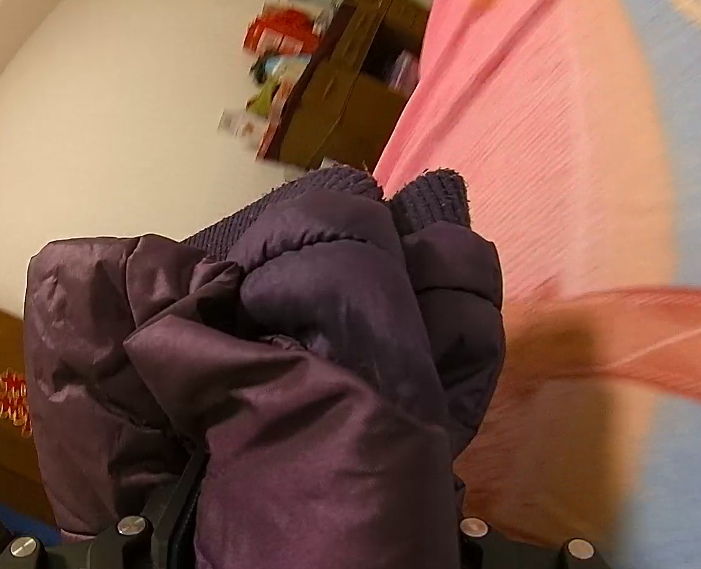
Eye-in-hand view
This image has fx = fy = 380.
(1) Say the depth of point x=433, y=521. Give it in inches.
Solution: Approximately 2.4 in
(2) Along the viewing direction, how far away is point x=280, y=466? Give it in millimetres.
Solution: Approximately 73 mm
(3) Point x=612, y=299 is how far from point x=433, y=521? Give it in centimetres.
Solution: Approximately 13.5 cm
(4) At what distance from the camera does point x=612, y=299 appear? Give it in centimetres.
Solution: Approximately 14.2 cm
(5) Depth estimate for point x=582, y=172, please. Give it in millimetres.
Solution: Approximately 175 mm
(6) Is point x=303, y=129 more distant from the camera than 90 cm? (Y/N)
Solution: Y
